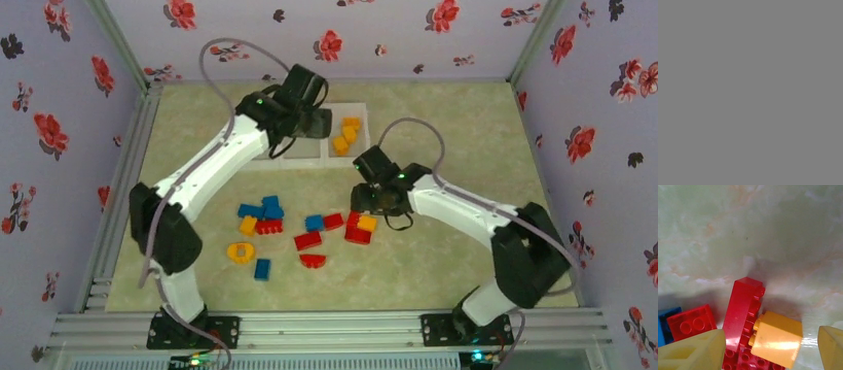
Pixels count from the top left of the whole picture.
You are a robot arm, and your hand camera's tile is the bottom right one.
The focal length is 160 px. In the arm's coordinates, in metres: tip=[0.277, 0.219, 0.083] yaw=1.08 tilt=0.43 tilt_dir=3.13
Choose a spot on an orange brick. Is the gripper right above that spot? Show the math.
Orange brick: at (776, 339)
Where the gripper would land: (784, 305)
Error right in the picture ≈ -0.004 m
Error up in the picture ≈ -0.022 m
Picture right, in the arm's axes = (cos(yaw), sin(yaw)) = (cos(1.08), sin(1.08)) = (0.471, 0.882)
Picture up, in the arm's axes = (-sin(yaw), cos(yaw)) = (-0.882, 0.471)
Move = error right * picture right + error up * picture up = -0.004 * (0.471, 0.882) + (-0.022) * (-0.882, 0.471) = (0.018, -0.014) m
Goal = tip + move = (0.277, 0.219) + (0.018, -0.014) = (0.295, 0.205) m
Distance to move = sqrt(0.018^2 + (-0.014)^2) = 0.023 m
Lined up (within 0.02 m)? 0.023 >= 0.02, so no
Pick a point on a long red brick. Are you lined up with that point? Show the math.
Long red brick: at (743, 310)
Where the gripper would land: (784, 305)
Error right in the picture ≈ -0.031 m
Error up in the picture ≈ 0.004 m
Picture right, in the arm's axes = (cos(yaw), sin(yaw)) = (cos(1.08), sin(1.08)) = (0.471, 0.882)
Picture up, in the arm's axes = (-sin(yaw), cos(yaw)) = (-0.882, 0.471)
Move = error right * picture right + error up * picture up = -0.031 * (0.471, 0.882) + 0.004 * (-0.882, 0.471) = (-0.018, -0.025) m
Goal = tip + move = (0.277, 0.219) + (-0.018, -0.025) = (0.259, 0.194) m
Distance to move = sqrt((-0.018)^2 + (-0.025)^2) = 0.031 m
Lined up (within 0.02 m)? 0.031 >= 0.02, so no
